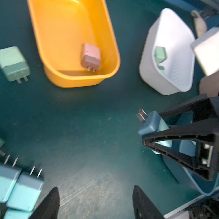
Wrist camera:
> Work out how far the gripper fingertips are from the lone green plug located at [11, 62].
My estimate: 237 mm.
